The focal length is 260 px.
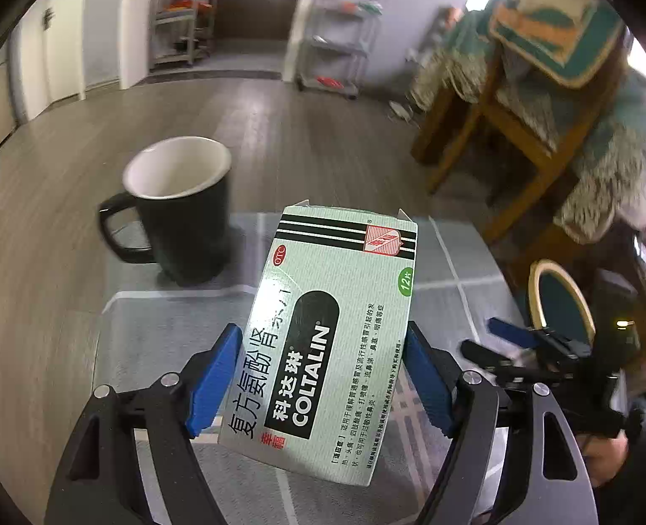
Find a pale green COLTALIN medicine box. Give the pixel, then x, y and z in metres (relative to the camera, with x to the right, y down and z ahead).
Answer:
(337, 332), at (0.006, 0.029, 0.104)

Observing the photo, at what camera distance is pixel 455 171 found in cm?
105.2

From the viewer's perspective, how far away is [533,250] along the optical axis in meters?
0.483

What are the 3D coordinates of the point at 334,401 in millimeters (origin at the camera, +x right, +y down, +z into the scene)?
(5, 54, 91)

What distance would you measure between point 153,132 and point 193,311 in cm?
95.3

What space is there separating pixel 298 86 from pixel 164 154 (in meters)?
1.441

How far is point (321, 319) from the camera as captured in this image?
0.352 ft

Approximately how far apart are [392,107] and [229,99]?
0.958m

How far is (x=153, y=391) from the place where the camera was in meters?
0.061

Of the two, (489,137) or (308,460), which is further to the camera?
(489,137)

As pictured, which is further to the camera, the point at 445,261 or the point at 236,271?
the point at 445,261

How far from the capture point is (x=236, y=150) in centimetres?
75.9

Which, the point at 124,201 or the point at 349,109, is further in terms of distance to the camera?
the point at 349,109

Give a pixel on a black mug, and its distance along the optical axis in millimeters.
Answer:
(177,206), 144 millimeters

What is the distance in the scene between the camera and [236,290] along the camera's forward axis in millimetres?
235

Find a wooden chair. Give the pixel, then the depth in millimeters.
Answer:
[519, 136], 463 millimeters

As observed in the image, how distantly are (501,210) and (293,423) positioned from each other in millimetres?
1259

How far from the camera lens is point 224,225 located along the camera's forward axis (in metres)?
0.199

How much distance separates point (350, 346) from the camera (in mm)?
101

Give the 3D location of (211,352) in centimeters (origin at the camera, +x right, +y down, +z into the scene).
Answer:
(-4.2, 3.4, 8.7)

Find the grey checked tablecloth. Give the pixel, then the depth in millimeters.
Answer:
(450, 256), 333 millimeters
